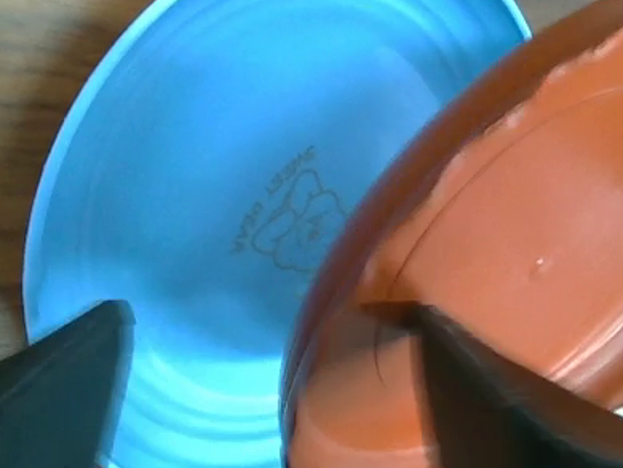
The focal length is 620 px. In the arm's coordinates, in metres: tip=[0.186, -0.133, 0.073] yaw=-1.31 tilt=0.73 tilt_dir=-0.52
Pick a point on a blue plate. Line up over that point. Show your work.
Blue plate: pixel (221, 144)
Spot straight below the gripper: (269, 317)
Error right in the picture ≈ 0.015 m, ignoring height (the point only appears left of the landing spot because of the viewpoint)
Error up in the picture ≈ 0.028 m
Picture right, in the arm's axes = (cos(yaw), sin(yaw)) = (cos(-1.31), sin(-1.31)) = (0.258, -0.966)
Picture up, in the arm's axes = (-sin(yaw), cos(yaw)) = (0.966, 0.258)
Move = error right × picture right + error up × picture up = 0.015 × (0.258, -0.966) + 0.028 × (0.966, 0.258) = (0.031, -0.007) m
Target = tip + move = (0.186, -0.133) + (0.031, -0.007) = (0.217, -0.140) m
Length of the move = √(0.031² + (-0.007)²) = 0.032 m
Lined up already (within 0.02 m)? 0.032 ≥ 0.02, so no
